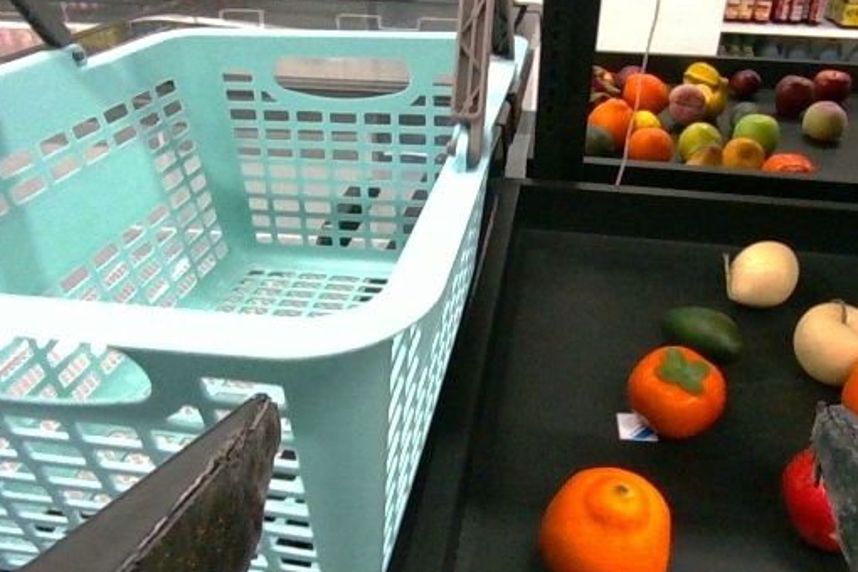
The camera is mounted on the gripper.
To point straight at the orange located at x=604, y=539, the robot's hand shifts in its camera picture down.
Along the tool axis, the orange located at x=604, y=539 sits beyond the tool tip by 8.7 inches.
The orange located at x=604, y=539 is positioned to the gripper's right.
